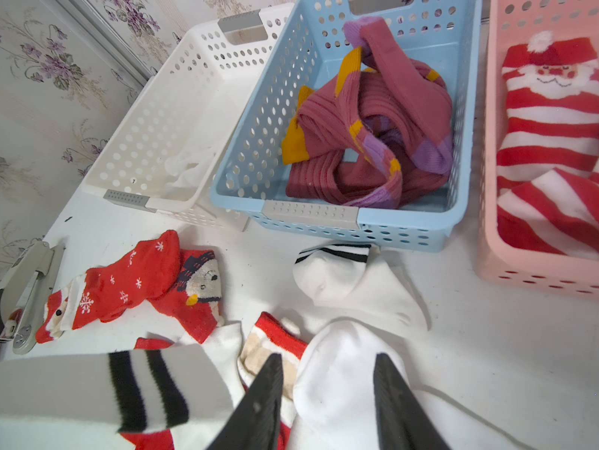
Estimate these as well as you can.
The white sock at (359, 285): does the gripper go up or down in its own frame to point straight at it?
In gripper coordinates, the vertical direction toward the white sock at (359, 285) is down.

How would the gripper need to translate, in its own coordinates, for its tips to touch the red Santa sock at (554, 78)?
Approximately 8.5 in to the right, 3.8 in up and 8.2 in forward.

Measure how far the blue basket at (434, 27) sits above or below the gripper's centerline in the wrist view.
Jog 6.0 in up.

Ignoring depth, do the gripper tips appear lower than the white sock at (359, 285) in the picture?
Yes.

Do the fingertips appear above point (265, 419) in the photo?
Yes.

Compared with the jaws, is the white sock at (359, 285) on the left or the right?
Right for the white sock at (359, 285).

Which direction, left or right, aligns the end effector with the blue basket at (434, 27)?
That's right.

